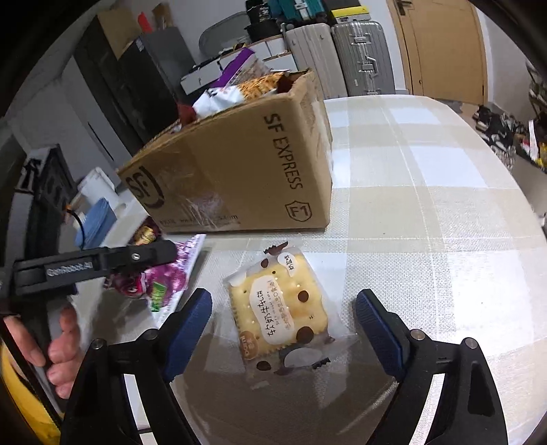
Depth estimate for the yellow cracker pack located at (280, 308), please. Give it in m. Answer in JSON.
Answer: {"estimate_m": 0.130}
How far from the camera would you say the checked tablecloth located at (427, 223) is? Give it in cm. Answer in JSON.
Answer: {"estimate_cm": 14.5}
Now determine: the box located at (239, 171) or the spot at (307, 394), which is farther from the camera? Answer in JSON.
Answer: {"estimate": "box located at (239, 171)"}
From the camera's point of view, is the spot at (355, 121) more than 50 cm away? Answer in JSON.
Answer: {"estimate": false}
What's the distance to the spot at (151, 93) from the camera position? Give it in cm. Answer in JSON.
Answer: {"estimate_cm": 151.2}
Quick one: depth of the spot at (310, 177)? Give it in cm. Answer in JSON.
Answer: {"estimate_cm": 13.3}
